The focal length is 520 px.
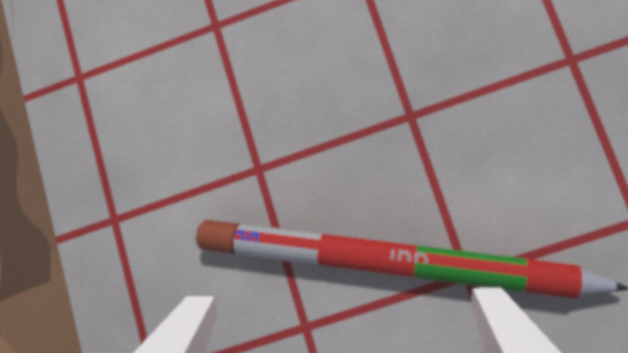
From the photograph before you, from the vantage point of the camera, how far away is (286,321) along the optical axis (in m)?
0.173

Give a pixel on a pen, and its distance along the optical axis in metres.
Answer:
(404, 260), 0.157 metres

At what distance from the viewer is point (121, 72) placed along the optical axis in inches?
7.69

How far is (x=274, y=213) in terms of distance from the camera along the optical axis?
0.583ft

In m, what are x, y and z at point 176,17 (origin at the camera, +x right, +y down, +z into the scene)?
(-0.050, -0.058, 0.193)

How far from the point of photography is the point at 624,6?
16.0cm

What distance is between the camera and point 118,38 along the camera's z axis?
0.646 feet

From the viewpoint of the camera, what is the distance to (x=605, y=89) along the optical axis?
0.159 meters

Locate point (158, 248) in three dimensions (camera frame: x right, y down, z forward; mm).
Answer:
(-53, 25, 185)

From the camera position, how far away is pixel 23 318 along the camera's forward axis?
0.639 feet

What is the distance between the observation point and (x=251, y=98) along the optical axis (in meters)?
0.184
